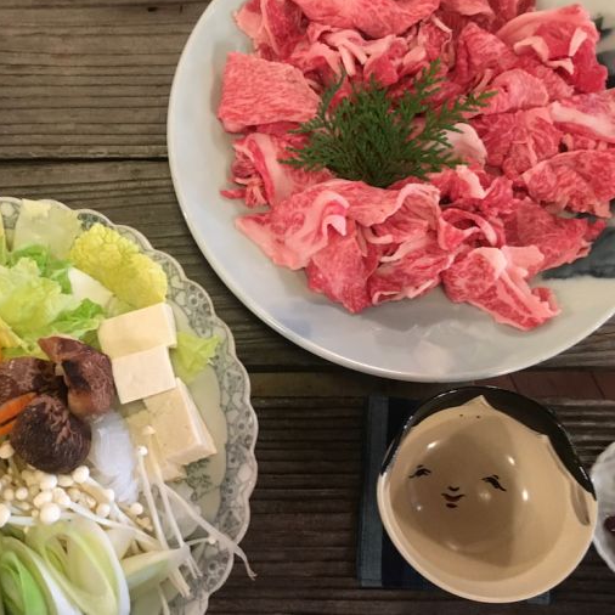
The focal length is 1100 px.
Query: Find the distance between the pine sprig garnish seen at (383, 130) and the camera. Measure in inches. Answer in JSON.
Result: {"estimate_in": 25}
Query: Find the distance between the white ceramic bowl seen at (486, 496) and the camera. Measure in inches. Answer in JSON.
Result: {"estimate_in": 24}
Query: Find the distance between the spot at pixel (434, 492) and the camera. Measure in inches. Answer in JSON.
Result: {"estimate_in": 24}
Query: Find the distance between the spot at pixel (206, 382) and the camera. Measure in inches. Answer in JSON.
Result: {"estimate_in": 24}
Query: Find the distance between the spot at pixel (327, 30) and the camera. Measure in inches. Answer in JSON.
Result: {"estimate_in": 26}
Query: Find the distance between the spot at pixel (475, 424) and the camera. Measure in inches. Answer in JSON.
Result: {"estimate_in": 24}
